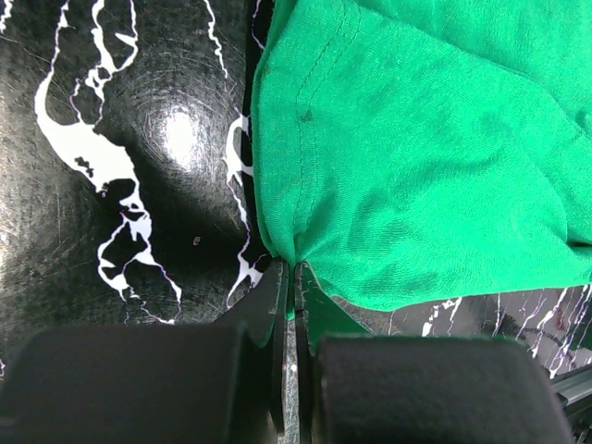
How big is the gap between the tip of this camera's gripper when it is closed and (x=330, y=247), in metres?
0.019

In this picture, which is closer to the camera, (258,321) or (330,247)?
(258,321)

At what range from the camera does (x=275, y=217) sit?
0.137 metres

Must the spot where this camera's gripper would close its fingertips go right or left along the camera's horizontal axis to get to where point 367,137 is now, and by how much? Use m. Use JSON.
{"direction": "right", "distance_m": 0.032}

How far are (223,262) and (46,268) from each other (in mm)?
57

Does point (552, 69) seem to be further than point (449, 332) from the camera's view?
No

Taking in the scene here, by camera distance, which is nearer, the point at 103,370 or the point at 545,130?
the point at 103,370

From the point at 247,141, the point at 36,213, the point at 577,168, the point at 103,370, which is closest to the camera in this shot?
the point at 103,370

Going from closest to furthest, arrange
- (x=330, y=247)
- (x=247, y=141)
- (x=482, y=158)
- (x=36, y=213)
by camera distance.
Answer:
(x=36, y=213) → (x=247, y=141) → (x=330, y=247) → (x=482, y=158)

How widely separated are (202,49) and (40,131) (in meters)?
0.053

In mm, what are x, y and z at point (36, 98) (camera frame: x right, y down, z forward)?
(-71, -35, 97)

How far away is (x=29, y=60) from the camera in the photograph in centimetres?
9.4

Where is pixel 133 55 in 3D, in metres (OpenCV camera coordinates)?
(-0.048, -0.050, 0.105)

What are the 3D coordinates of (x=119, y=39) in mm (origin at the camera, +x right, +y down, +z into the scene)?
(-51, -53, 102)

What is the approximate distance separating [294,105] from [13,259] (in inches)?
4.06

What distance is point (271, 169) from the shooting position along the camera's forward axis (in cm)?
13.4

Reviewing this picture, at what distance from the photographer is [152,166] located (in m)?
0.117

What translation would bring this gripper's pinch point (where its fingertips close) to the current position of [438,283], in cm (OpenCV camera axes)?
(7.9, 1.2, 4.6)

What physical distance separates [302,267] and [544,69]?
17.0 centimetres

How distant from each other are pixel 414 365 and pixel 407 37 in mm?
142

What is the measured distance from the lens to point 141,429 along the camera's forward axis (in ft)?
0.094

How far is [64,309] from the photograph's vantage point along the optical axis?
0.117 m

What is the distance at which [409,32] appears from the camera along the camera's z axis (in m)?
0.142

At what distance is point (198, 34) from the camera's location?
11.2cm

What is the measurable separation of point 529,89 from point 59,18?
0.201 m

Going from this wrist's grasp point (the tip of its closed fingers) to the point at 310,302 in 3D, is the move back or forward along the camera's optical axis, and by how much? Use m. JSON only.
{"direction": "back", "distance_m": 0.050}

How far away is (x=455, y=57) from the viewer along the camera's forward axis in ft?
0.508
